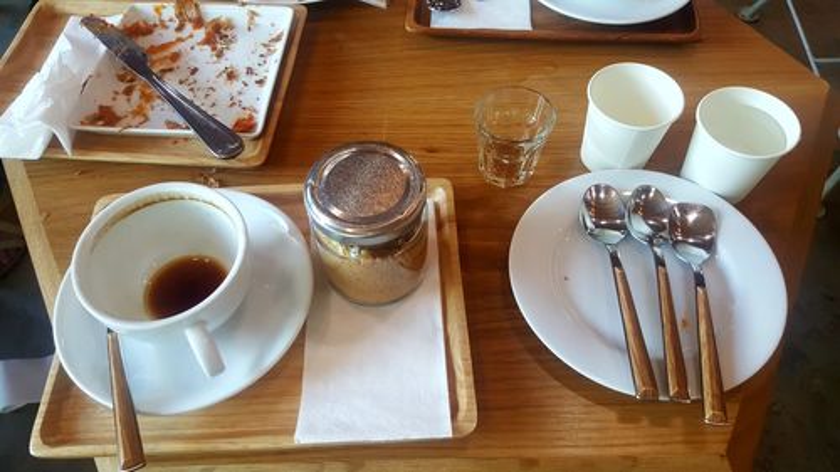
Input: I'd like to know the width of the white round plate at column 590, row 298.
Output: 177 millimeters
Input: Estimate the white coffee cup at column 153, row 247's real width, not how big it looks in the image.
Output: 105 millimeters
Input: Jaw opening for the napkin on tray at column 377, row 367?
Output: 98 millimeters
